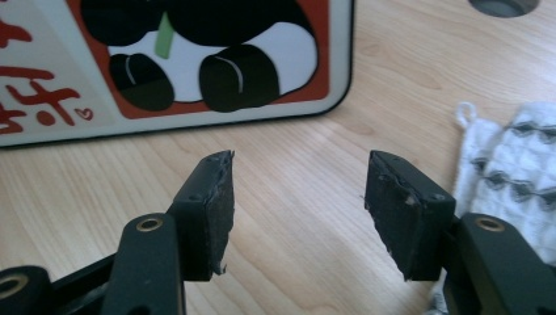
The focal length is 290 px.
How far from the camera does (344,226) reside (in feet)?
0.539

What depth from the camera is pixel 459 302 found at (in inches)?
2.49

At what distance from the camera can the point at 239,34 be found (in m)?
0.159

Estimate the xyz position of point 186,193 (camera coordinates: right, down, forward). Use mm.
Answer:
(-23, 9, 72)

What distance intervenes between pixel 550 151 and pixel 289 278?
146mm

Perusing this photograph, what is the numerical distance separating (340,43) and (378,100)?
5.7 centimetres

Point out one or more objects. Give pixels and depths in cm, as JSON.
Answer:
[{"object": "patterned cloth", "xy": [518, 171], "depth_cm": 13.9}]

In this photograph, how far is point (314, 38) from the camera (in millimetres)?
158

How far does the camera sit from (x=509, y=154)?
14.6 centimetres

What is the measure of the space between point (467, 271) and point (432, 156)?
0.127 metres

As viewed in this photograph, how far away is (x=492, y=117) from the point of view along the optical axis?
17.9 cm

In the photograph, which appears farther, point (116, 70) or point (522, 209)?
point (116, 70)

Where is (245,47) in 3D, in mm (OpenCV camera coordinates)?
(-18, -63, 164)

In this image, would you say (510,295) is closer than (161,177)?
Yes

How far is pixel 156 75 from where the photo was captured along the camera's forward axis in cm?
17.7

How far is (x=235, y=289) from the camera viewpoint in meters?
0.159

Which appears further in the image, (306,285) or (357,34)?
(357,34)
